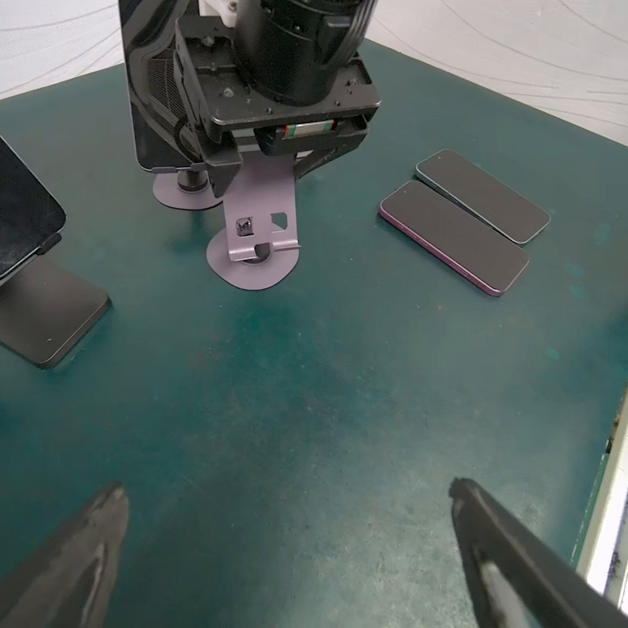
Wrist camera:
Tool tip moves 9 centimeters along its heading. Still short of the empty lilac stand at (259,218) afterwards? yes
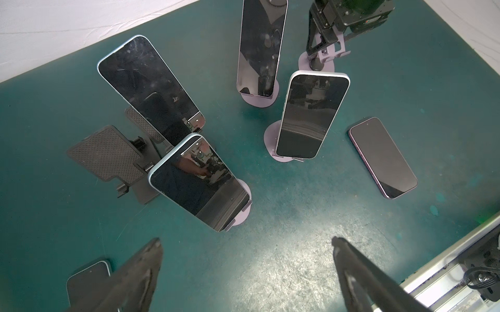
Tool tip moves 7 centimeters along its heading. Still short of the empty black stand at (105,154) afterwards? yes
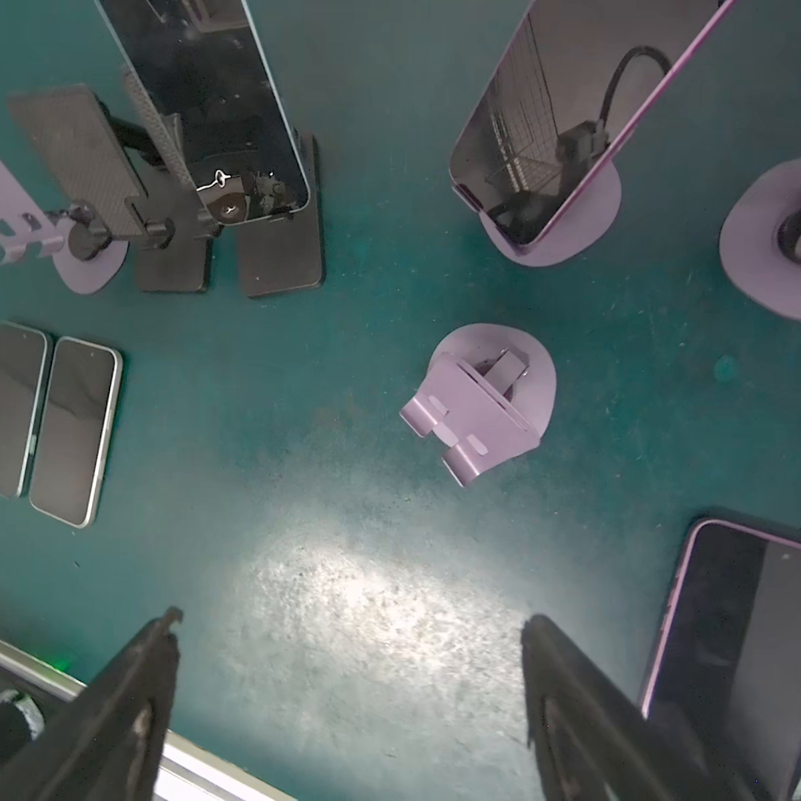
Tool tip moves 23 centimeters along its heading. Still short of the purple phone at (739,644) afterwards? no
